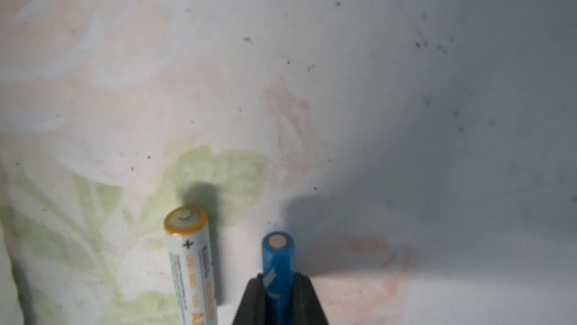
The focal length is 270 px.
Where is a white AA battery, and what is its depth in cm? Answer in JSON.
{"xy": [192, 272], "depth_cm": 9.4}
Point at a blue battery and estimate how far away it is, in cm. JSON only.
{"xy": [277, 255], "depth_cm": 8.4}
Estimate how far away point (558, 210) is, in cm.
8.1
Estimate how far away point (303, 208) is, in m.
0.093
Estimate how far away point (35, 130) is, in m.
0.099
